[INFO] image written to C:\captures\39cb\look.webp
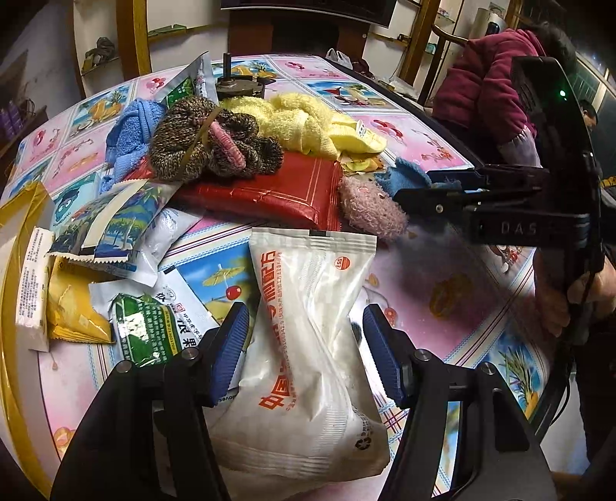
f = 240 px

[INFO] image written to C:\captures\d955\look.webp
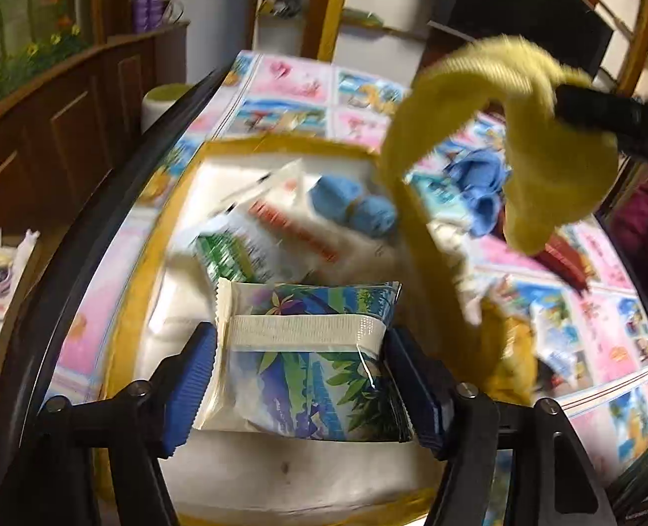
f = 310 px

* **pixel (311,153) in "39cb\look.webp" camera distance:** 18 centimeters
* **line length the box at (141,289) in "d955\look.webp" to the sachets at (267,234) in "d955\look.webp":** 9 centimeters
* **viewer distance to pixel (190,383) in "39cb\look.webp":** 6 centimeters
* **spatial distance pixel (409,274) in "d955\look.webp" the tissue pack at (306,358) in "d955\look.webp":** 14 centimeters
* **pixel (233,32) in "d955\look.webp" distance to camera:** 119 centimeters
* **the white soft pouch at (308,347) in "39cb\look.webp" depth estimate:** 9 centimeters
